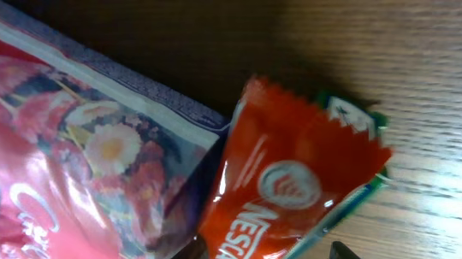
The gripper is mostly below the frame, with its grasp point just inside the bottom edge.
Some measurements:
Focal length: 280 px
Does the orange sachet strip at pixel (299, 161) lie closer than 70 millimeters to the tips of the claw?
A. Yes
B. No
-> A. Yes
